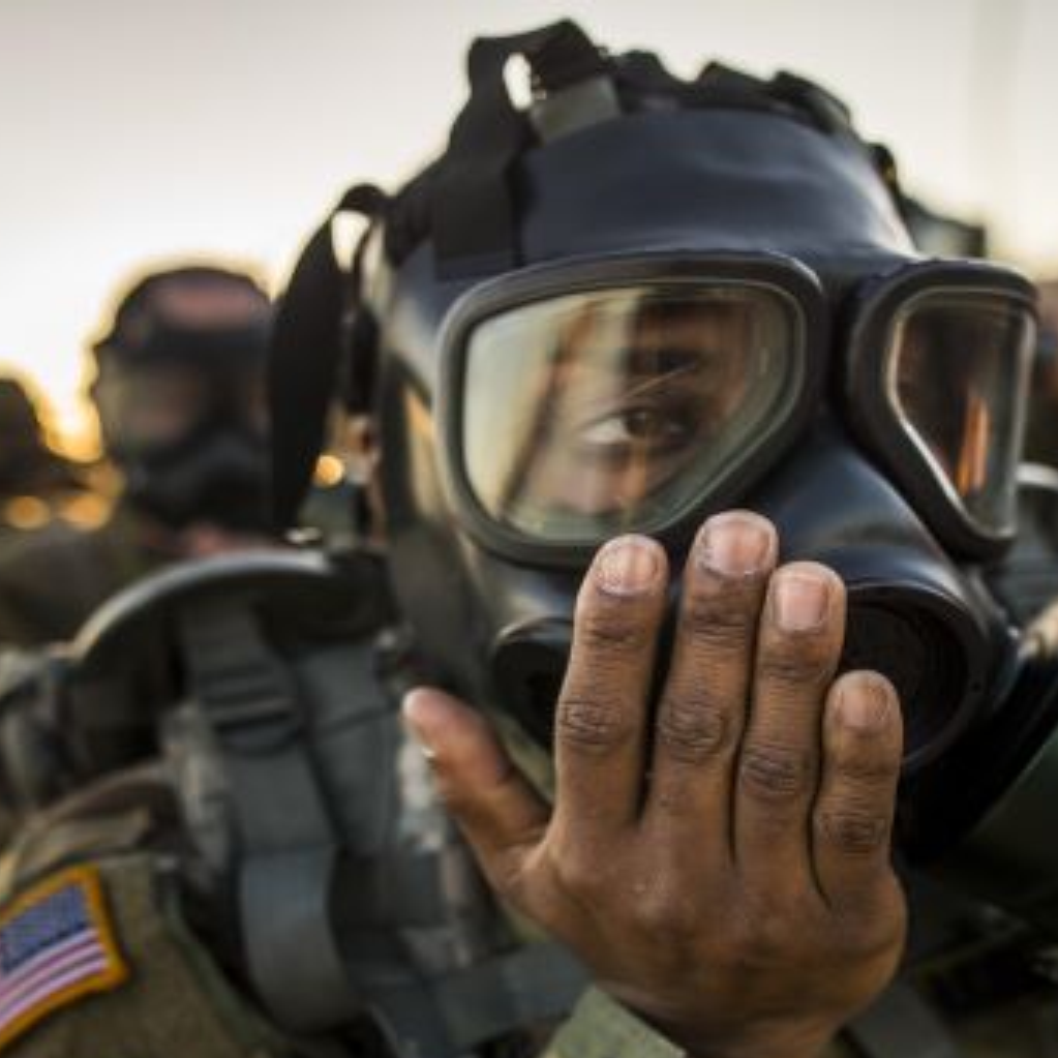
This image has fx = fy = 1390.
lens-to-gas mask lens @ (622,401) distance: 0.409 m
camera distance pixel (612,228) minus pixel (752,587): 0.108 m
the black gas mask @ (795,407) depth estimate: 0.396 m
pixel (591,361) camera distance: 0.405 m
